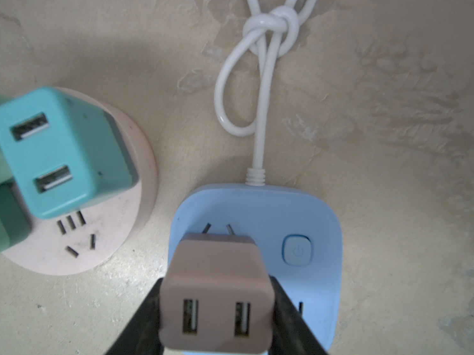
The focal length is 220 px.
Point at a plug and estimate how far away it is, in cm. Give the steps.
Position in the image: (216, 298)
Edges: (160, 289), (274, 296)
Size in the image = √((274 - 160)² + (296 - 289)²) = 114 px
Real size ≈ 4.0 cm
Depth = focal length × real size / size in the image = 220 × 4.0 / 114 = 7.7 cm
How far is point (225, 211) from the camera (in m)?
0.118
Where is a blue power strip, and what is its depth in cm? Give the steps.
Position in the image: (290, 223)
Edges: (187, 197), (340, 284)
Size in the image = √((340 - 187)² + (284 - 197)²) = 176 px
Real size ≈ 9.6 cm
Depth = focal length × real size / size in the image = 220 × 9.6 / 176 = 12.0 cm
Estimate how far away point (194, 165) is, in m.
0.147
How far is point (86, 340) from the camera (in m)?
0.157
